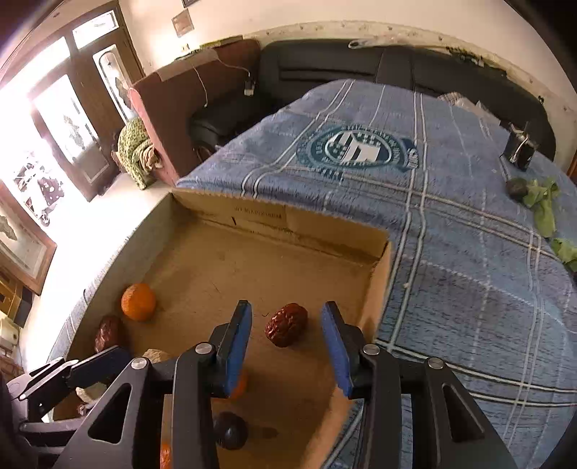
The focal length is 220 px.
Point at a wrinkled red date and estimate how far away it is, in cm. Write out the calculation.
Pixel: (286, 323)
Edges: (272, 342), (304, 307)
Span in the image = √((304 − 272)² + (342 − 307)²) = 47 px
True span ≈ 2.9 cm
Depth = focal length × true span / span in the image = 220 × 2.9 / 47 = 13.6 cm
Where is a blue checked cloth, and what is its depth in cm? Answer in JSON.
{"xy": [468, 252], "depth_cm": 14.2}
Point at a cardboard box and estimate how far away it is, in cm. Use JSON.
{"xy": [288, 220], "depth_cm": 16.0}
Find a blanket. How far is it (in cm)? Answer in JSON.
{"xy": [468, 288], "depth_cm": 12.7}
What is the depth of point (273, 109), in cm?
120.6
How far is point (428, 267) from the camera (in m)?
0.145
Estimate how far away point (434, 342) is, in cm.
11.7
